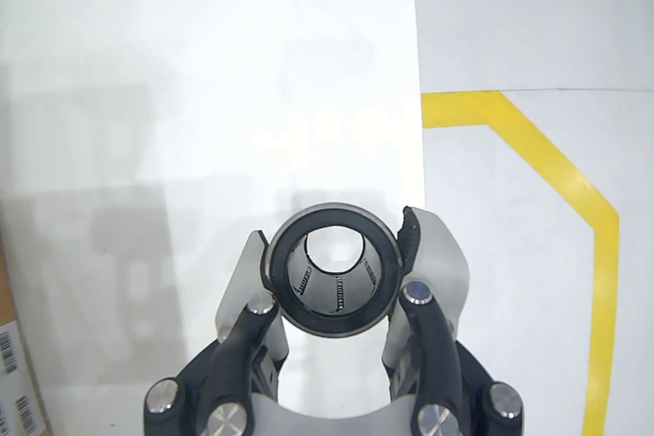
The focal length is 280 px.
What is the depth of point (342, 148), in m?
0.202
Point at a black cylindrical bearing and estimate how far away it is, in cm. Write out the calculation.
Location: (335, 317)
Endpoints: (300, 211), (370, 327)
Apparent size = sqrt((370 - 300)**2 + (327 - 211)**2) = 135 px
Real size ~ 5.1 cm
Depth = focal length * real size / apparent size = 280 * 5.1 / 135 = 10.6 cm
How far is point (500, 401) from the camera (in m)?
0.068
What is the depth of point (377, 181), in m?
0.206
